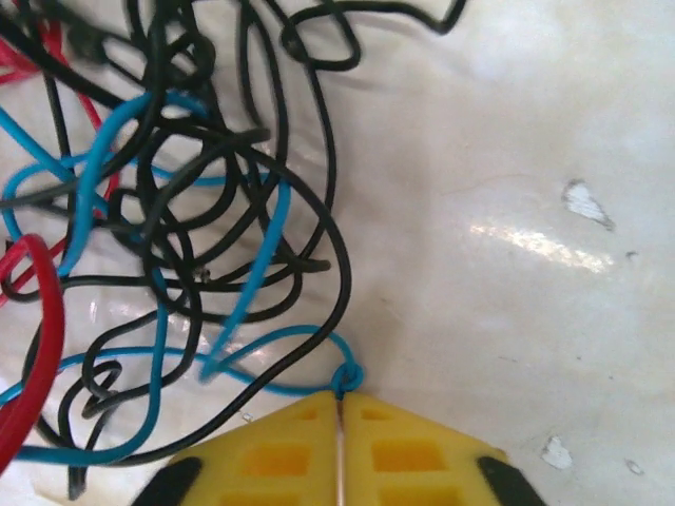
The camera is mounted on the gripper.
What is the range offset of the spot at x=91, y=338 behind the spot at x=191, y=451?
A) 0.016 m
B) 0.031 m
B)
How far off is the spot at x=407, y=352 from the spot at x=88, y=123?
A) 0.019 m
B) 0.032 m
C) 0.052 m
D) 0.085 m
D)
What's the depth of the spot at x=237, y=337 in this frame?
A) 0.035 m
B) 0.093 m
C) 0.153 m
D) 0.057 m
B)
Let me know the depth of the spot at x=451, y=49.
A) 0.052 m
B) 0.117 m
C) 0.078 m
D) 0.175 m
C)
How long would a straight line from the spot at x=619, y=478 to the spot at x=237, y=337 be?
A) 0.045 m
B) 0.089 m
B)
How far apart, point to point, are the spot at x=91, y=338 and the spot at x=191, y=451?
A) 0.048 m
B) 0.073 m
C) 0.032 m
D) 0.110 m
A)
